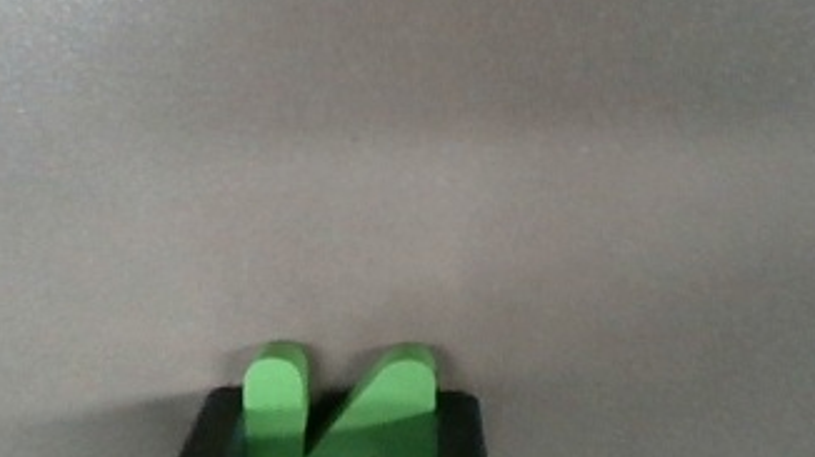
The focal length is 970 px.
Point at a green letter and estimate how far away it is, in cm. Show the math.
Position in the image: (383, 428)
Opposite edges: (248, 445), (436, 445)
Size in the image = 436 - 248 = 188 px
Real size ≈ 2.9 cm
Depth = focal length * real size / size in the image = 970 * 2.9 / 188 = 15.0 cm
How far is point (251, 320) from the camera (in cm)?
15.5
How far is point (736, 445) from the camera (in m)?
0.158
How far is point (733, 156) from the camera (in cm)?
15.1
